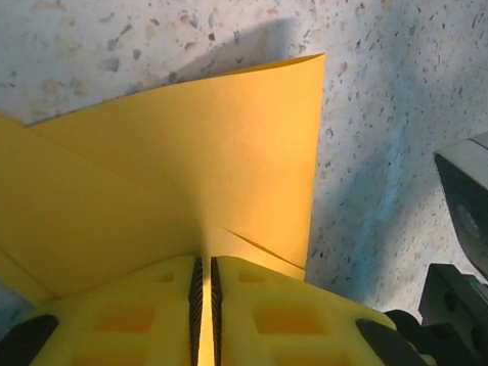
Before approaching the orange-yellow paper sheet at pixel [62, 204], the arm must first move two centimetres left and three centimetres up.
